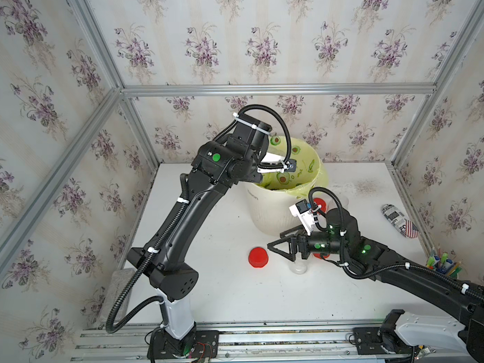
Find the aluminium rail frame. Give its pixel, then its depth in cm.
(298, 348), 74.1 cm
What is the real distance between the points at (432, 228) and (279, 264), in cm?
65.8
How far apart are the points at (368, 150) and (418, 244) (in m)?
0.487
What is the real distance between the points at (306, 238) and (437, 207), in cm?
69.5
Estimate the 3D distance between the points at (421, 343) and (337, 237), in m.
0.311
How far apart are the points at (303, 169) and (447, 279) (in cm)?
54.7
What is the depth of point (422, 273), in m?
0.499
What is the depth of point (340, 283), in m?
0.867
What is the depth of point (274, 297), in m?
0.846
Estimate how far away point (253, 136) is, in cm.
50.3
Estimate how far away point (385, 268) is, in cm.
53.5
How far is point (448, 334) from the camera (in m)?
0.508
